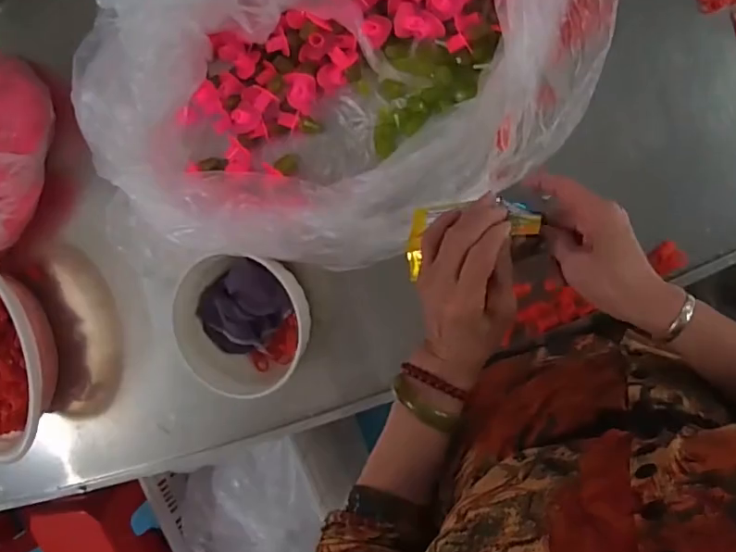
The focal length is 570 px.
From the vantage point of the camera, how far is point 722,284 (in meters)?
0.686

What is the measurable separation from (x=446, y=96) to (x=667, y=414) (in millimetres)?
391

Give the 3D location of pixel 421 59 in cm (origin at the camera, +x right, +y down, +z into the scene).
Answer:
(5.4, -23.5, 59.0)

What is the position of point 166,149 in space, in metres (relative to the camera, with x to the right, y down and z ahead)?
(-0.222, -0.133, 0.585)

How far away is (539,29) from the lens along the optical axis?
0.484 meters

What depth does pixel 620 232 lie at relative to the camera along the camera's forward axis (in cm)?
39.5

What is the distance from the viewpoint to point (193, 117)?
0.646 metres

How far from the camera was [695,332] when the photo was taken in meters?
0.360

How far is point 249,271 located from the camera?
64.6 cm

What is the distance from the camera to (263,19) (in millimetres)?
533

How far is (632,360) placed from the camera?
40.8cm

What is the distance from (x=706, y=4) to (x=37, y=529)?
5.284 feet

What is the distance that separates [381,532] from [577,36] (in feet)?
1.544

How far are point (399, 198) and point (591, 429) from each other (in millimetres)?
328

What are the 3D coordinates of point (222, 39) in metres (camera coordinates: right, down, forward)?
(-0.175, -0.266, 0.603)

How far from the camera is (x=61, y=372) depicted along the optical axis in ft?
2.577

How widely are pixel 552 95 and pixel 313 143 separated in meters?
0.272
